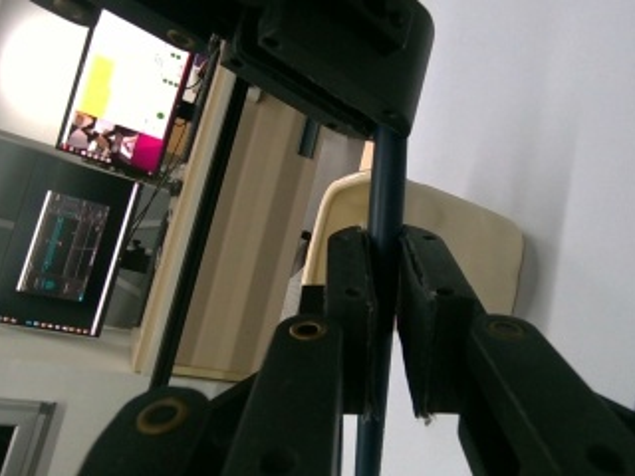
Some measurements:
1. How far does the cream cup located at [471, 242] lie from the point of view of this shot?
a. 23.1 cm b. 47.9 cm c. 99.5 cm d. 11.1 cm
a.
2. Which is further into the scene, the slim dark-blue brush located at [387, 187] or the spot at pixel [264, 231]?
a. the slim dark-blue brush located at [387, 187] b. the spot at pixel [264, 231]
b.
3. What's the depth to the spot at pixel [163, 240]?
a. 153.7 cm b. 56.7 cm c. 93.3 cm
a.
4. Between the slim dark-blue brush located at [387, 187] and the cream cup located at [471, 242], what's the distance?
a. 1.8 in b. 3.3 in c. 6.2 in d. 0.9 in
c.
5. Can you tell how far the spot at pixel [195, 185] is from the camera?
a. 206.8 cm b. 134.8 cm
b.
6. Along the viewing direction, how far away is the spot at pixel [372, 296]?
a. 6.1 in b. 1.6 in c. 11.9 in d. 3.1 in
d.
